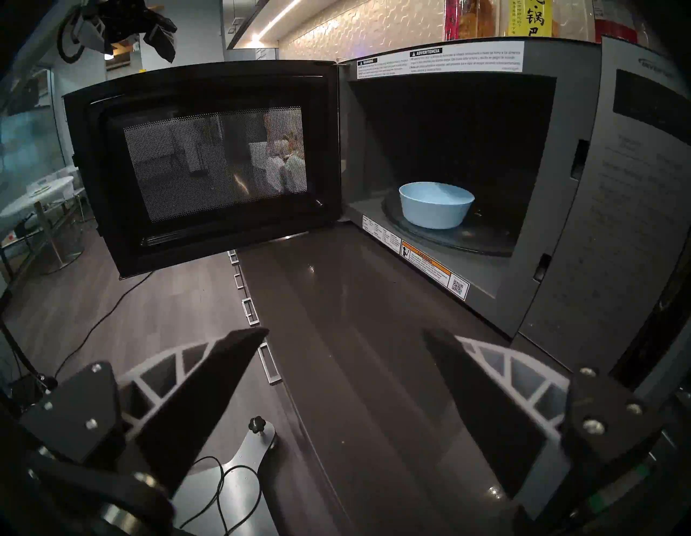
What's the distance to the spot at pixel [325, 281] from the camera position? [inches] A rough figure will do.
16 in.

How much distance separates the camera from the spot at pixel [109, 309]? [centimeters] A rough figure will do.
157 cm.

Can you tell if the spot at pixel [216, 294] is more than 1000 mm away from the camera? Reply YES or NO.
YES.

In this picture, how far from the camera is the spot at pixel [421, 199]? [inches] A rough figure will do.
18 in.

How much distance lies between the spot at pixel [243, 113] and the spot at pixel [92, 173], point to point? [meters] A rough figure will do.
0.24 m.

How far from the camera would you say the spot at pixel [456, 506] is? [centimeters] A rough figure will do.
16 cm.

